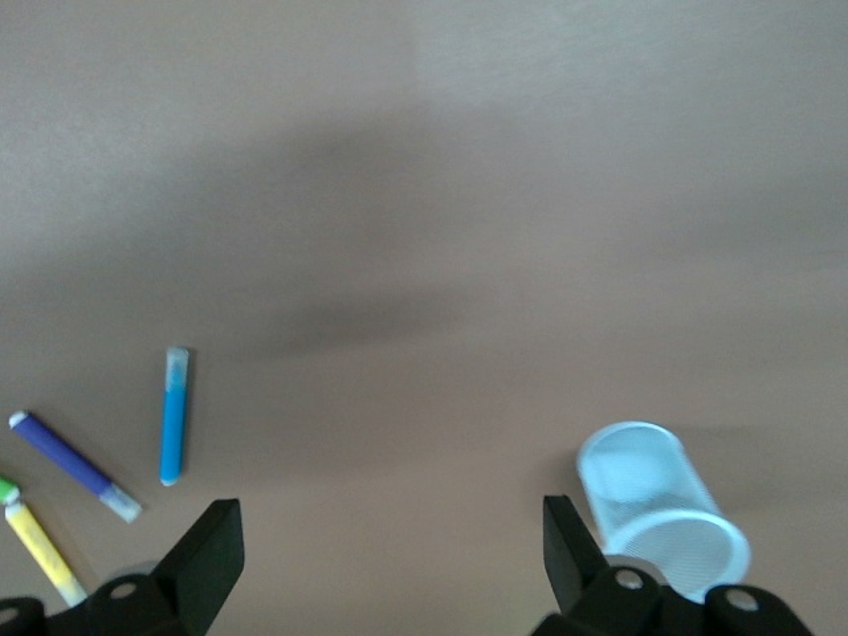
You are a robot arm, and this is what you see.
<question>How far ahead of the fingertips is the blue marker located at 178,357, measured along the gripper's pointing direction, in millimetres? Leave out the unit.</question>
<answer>238</answer>
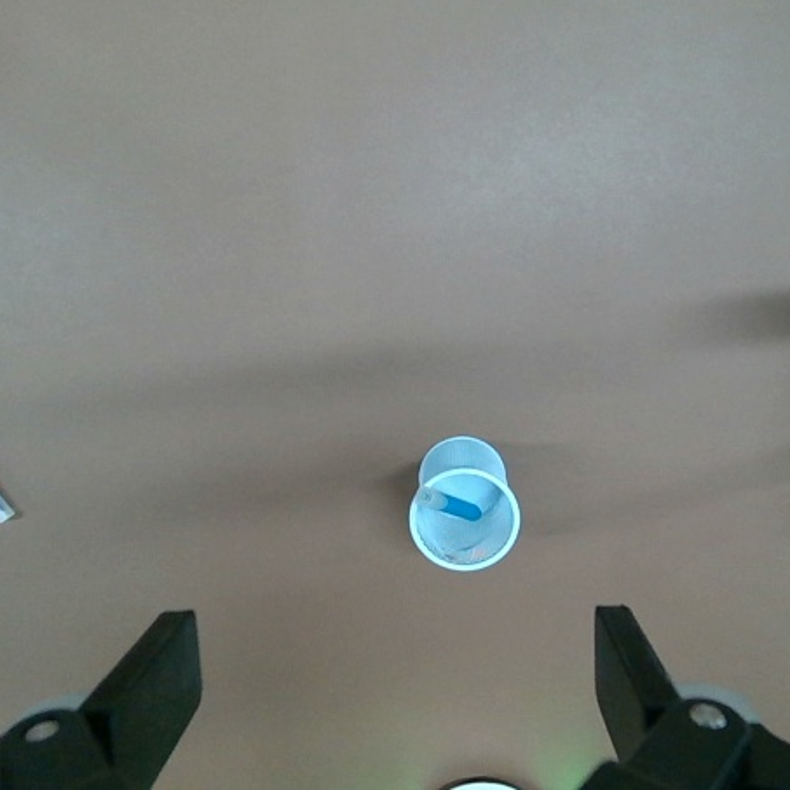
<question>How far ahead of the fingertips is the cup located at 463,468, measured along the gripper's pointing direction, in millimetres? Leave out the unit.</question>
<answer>375</answer>
